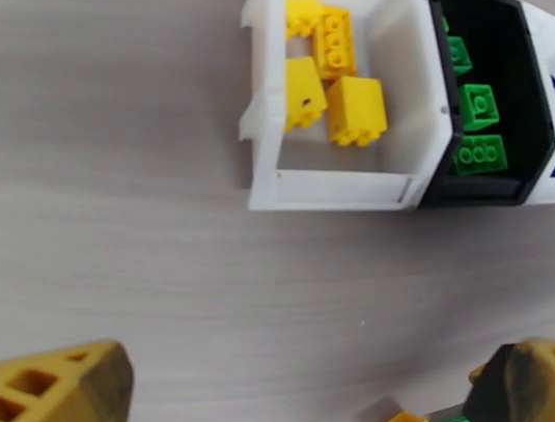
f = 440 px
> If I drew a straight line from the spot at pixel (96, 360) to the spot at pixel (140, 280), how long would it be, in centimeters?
Approximately 18.8 cm.
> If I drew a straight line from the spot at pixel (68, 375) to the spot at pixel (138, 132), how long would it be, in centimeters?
Approximately 22.6 cm.
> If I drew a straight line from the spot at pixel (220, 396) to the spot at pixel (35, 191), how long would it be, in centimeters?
Approximately 17.9 cm.
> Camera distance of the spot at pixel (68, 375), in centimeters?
7.4 cm.
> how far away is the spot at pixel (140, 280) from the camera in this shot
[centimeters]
Maybe 26.4 cm.
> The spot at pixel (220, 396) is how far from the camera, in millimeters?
It's about 267 mm away.
